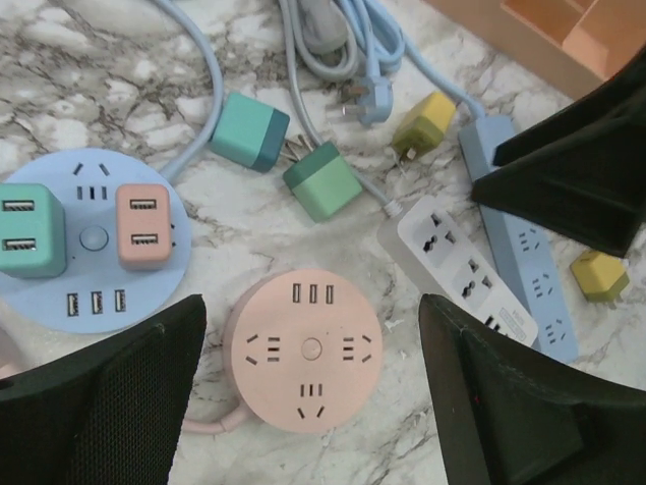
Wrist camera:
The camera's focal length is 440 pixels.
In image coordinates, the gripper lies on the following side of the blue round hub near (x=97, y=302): right.
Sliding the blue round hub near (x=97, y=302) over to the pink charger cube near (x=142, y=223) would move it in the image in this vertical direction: up.
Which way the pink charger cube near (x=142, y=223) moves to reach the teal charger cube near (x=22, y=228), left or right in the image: left.
